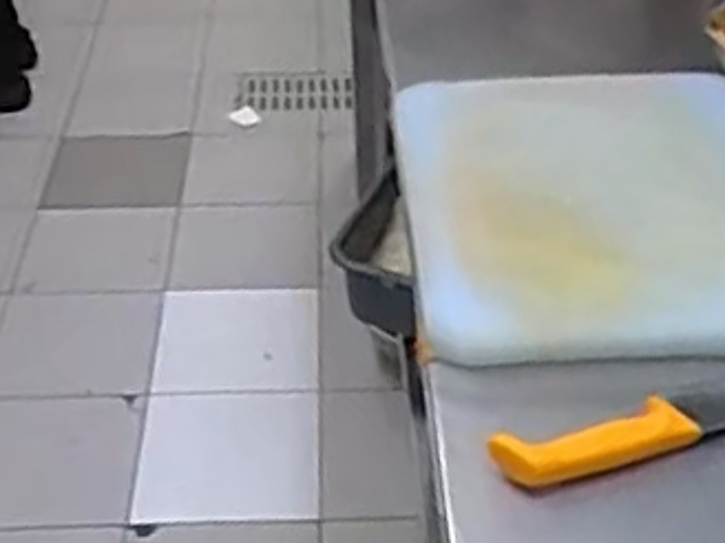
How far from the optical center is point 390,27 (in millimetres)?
1758

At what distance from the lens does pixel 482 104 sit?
1180 millimetres

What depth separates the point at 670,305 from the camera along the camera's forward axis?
979 mm

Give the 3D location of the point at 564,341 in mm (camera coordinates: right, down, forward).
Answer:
(156, 54, 952)

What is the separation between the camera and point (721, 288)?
3.269 ft

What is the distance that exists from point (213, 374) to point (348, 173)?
0.762 m

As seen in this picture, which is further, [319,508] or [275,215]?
[275,215]

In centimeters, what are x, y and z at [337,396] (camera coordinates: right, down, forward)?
(-4.5, 22.1, 216.9)

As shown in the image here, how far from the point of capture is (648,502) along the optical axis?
2.716ft

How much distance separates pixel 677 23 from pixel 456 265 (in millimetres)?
756

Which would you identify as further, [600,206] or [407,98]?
[407,98]

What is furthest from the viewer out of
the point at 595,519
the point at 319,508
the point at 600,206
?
the point at 319,508

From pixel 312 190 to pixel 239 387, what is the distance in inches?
27.14

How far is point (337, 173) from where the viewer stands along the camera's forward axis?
2839 millimetres

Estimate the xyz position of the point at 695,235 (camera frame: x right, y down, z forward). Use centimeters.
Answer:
(28.4, -3.1, 105.4)

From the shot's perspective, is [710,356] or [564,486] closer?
[564,486]

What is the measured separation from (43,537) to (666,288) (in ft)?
4.378

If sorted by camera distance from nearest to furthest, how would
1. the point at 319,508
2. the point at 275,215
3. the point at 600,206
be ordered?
the point at 600,206, the point at 319,508, the point at 275,215

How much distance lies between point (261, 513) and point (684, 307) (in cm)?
112.8

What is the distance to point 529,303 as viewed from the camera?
0.969 meters

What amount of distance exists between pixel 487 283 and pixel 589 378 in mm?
110

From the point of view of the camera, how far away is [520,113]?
1171 mm

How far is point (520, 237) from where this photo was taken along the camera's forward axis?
1.037 m
